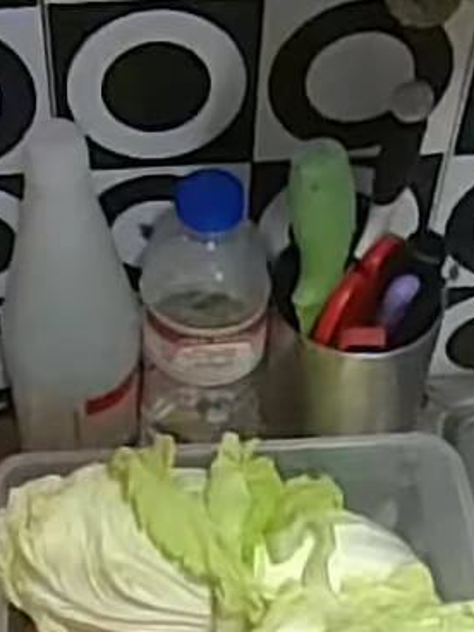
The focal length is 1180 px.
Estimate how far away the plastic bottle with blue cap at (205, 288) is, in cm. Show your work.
Opposite edges: (205, 167), (205, 441)
Physical span: about 13.9 cm
Span in the image = 441 - 167 = 274 px
Distance from the camera = focal length * physical span / span in the image = 1180 * 13.9 / 274 = 59.9 cm
